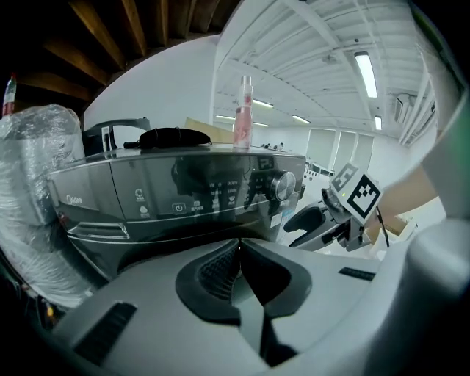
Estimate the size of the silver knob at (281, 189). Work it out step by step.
Actual span: about 6.2 cm
Endpoints: (278, 200), (287, 171)
Apparent span = sqrt((287 - 278)^2 + (200 - 171)^2) = 30 px
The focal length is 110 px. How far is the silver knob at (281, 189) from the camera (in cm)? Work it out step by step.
Depth = focal length * actual span / apparent span = 110 * 6.2 / 30 = 22.7 cm
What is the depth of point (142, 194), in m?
0.12
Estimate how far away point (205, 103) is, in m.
1.24
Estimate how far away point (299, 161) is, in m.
0.24
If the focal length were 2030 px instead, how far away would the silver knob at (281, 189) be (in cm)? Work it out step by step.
Depth = focal length * actual span / apparent span = 2030 * 6.2 / 30 = 419.5 cm
